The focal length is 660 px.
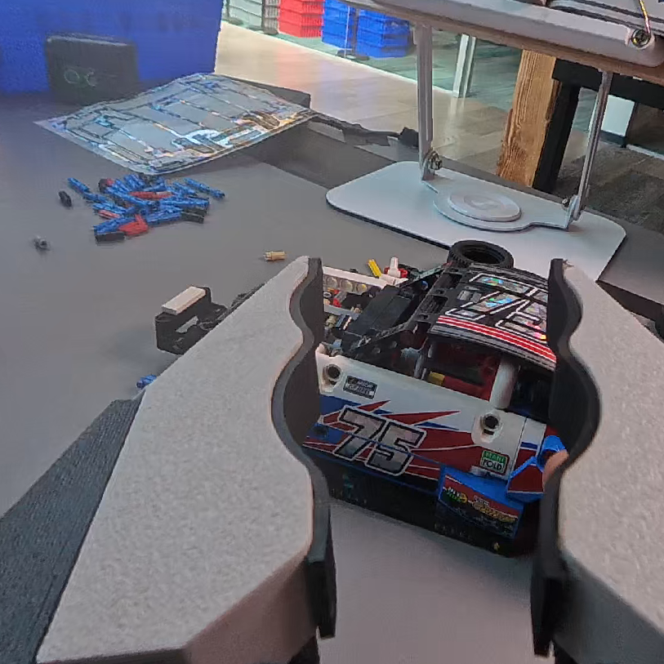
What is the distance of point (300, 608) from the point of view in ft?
0.239

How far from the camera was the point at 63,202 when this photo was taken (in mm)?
480

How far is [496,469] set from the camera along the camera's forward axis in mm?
240

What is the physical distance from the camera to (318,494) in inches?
3.14

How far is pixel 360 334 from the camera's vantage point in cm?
27.2

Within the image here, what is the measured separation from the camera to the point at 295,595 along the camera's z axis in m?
0.071

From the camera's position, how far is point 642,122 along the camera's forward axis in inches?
151.85

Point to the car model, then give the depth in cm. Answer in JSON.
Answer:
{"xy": [422, 415], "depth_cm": 24.7}

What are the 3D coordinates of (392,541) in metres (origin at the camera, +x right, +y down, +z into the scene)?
(0.025, 0.079, 0.247)

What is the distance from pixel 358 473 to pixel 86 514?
19.5 centimetres

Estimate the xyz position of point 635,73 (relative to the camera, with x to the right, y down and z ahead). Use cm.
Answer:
(19.7, -16.5, 39.3)

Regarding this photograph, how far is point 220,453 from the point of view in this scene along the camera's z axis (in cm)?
8.8
